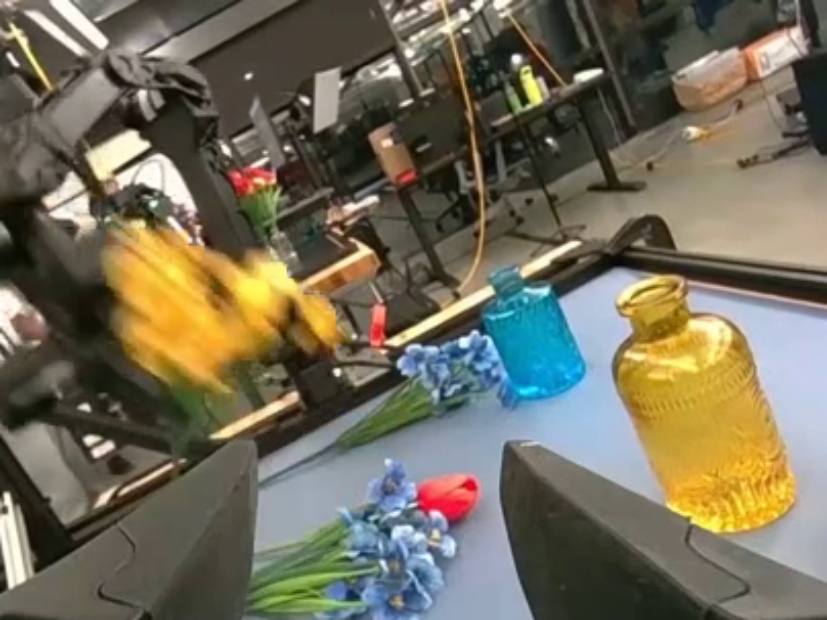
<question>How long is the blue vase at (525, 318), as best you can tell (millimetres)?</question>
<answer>Around 112 millimetres long.</answer>
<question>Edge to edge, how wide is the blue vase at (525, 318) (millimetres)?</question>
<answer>Roughly 59 millimetres.</answer>
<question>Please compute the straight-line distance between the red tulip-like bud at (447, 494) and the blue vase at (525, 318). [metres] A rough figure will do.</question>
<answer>They're about 0.17 metres apart.</answer>
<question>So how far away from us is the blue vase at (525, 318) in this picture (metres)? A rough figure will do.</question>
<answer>About 0.54 metres from the camera.</answer>
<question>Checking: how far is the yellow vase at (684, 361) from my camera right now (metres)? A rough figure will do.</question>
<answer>The yellow vase at (684, 361) sits about 0.31 metres away.</answer>
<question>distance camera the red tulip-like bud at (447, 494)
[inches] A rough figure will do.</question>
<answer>Roughly 18 inches.</answer>
